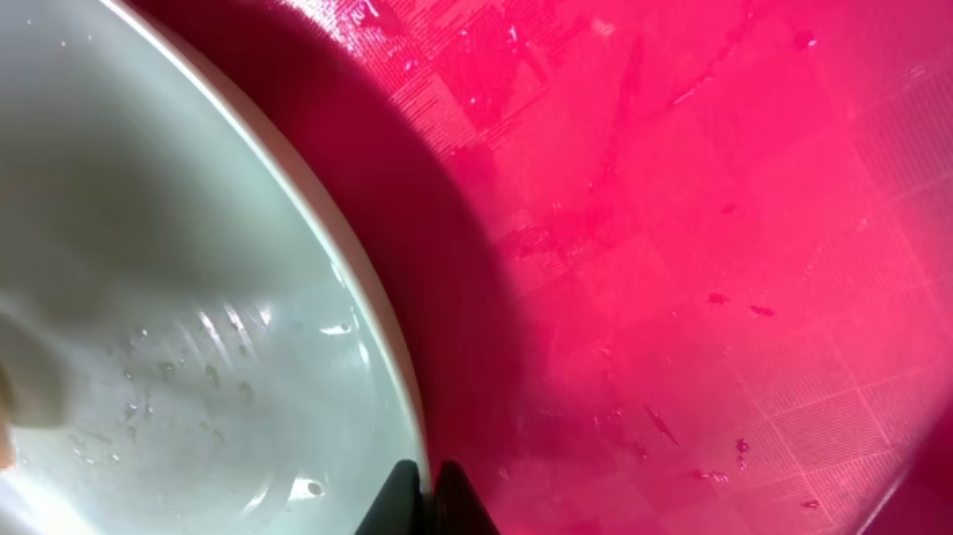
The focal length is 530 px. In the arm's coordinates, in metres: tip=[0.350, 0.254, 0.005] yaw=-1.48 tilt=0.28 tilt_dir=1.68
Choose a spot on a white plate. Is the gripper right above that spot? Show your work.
White plate: at (184, 314)
Where the gripper would land: (441, 446)
Gap right in the picture ≈ -0.053 m
Gap up in the picture ≈ 0.023 m
Picture right, in the arm's axes = (cos(yaw), sin(yaw)) = (cos(-1.48), sin(-1.48)) = (0.091, -0.996)
Picture up, in the arm's axes = (-sin(yaw), cos(yaw)) = (0.996, 0.091)
Move = gap right · picture right + gap up · picture up = -0.053 · (0.091, -0.996) + 0.023 · (0.996, 0.091) = (0.018, 0.055) m
New position = tip + move = (0.350, 0.254) + (0.018, 0.055) = (0.368, 0.309) m
Length of the move = √(0.018² + 0.055²) = 0.058 m
Lined up (within 0.02 m)? 0.058 ≥ 0.02, so no
